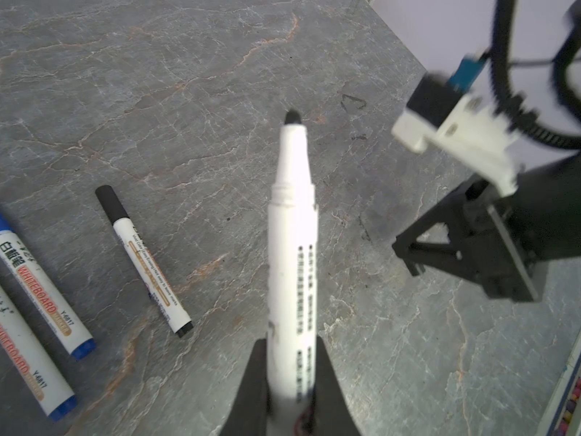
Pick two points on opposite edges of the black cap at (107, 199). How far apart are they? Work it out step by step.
Real span ~ 3.2 cm
Edge pixels: (100, 186), (119, 219)
Span in the image = sqrt((119 - 100)**2 + (219 - 186)**2) = 38 px
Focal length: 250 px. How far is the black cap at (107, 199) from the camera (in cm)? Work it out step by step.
Depth = focal length * real span / span in the image = 250 * 3.2 / 38 = 21.1 cm
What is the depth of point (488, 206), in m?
0.15
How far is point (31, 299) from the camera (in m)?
0.18
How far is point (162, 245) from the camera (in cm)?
21.7
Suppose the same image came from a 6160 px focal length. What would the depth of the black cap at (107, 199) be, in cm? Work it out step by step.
Depth = focal length * real span / span in the image = 6160 * 3.2 / 38 = 518.7 cm
